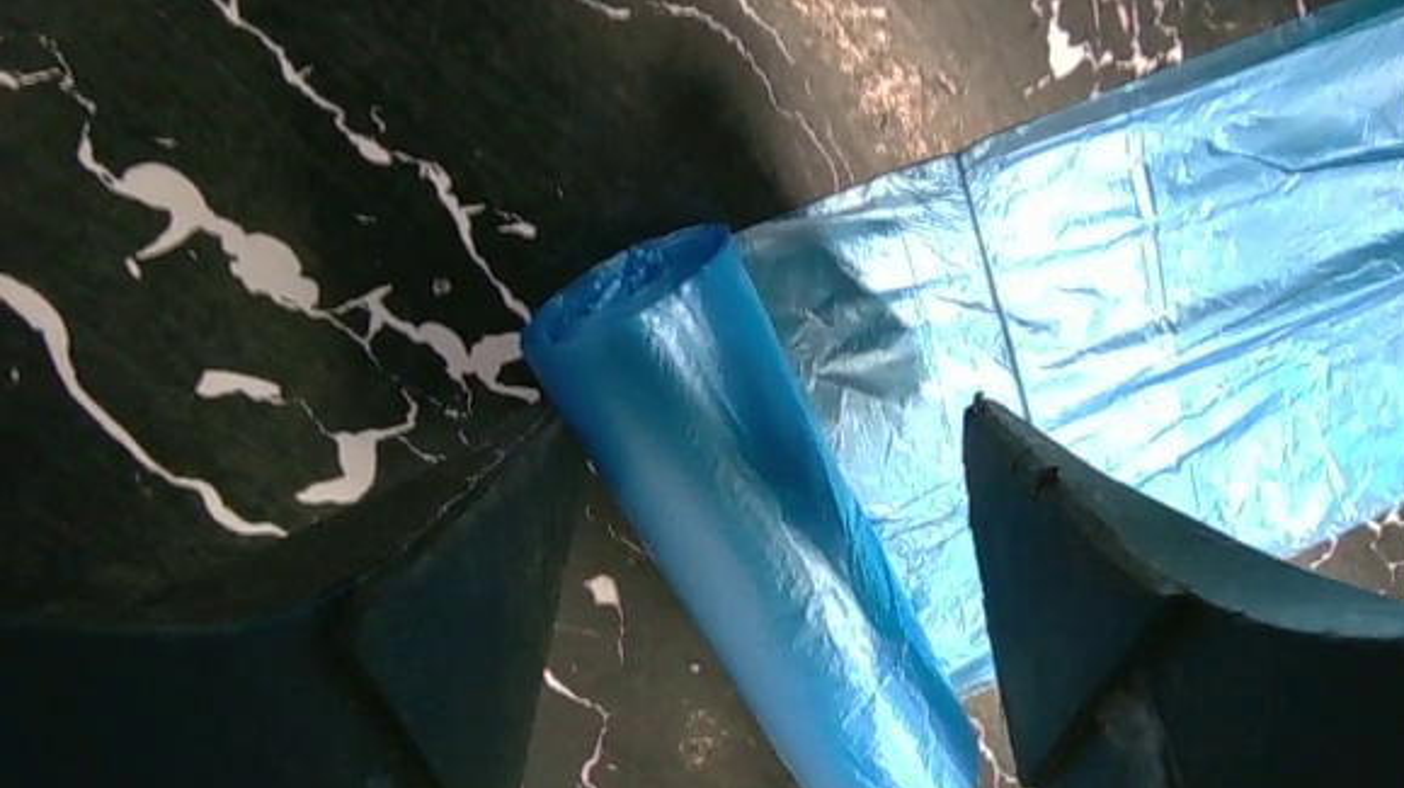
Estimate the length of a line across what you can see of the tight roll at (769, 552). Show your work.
Real span ≈ 3.1 cm
Edge pixels: (680, 597), (860, 507)
Span in pixels = √((860 - 680)² + (597 - 507)²) = 201 px
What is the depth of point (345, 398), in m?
0.144
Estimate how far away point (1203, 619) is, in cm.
6.6
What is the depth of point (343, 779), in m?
0.071
